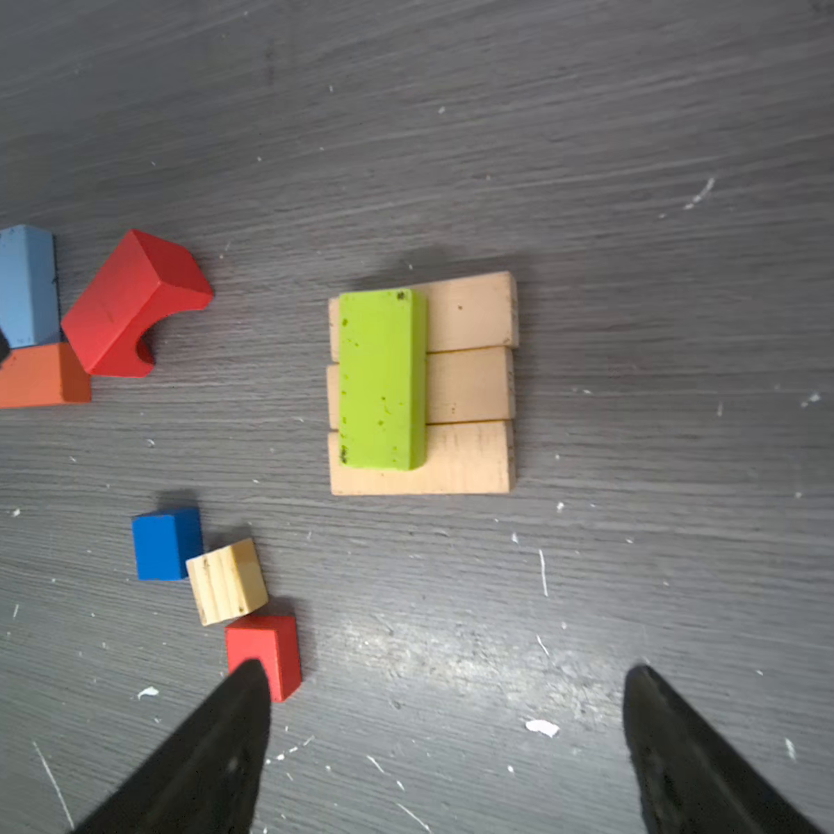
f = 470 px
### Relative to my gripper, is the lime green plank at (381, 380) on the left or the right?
Left

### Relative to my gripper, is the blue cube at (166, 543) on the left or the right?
Left

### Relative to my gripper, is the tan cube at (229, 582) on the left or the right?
Left

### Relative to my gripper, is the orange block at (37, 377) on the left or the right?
Left

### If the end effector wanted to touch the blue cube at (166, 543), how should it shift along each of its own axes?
Left by 133 mm, then down by 63 mm, then forward by 114 mm

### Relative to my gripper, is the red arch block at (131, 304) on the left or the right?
Left

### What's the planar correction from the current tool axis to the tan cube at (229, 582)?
Left by 99 mm, then down by 71 mm

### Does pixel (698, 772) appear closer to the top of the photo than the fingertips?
No

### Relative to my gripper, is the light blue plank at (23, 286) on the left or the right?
Left

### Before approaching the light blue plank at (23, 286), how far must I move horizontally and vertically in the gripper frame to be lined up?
Left by 223 mm, then up by 35 mm

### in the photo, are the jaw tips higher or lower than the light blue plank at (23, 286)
Lower

